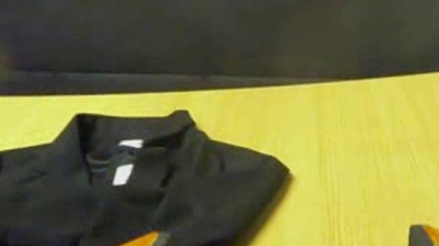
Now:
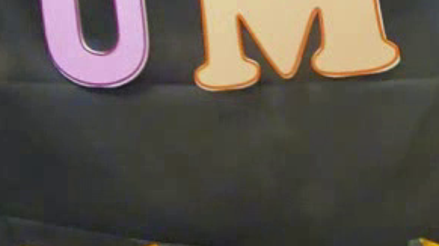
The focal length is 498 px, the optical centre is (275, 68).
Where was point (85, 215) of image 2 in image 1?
[20, 53]
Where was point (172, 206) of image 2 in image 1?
[100, 28]
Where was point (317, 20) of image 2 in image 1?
out of view
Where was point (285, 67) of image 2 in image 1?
out of view
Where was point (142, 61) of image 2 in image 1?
out of view
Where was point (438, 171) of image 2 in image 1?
out of view
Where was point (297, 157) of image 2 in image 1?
out of view
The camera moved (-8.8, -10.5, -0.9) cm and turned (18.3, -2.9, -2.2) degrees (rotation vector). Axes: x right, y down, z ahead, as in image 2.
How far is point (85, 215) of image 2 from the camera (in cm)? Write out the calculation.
In image 1: (20, 53)
Lens distortion: too large to triangulate
Depth by eye ≈ 93.4 cm
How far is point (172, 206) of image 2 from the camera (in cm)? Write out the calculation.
In image 1: (100, 28)
Lens distortion: too large to triangulate
Depth by eye ≈ 89.7 cm
